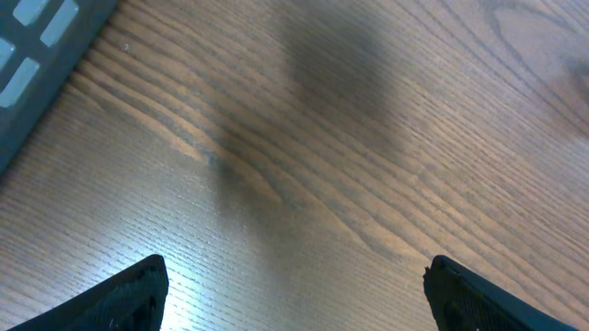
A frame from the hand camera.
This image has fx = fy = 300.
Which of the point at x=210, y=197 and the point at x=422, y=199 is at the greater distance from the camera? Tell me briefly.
The point at x=422, y=199 is the farther one.

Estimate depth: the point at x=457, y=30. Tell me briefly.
Approximately 0.268 m.

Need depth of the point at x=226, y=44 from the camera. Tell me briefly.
The depth is 0.219 m.

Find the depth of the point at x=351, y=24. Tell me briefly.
It's 0.244 m away.

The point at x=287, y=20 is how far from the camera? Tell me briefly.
Roughly 0.232 m.

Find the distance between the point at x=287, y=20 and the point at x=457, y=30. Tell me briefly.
Approximately 0.157 m.

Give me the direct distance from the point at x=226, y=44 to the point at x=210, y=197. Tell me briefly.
About 0.112 m.

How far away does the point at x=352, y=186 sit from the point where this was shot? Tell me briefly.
About 0.231 m.

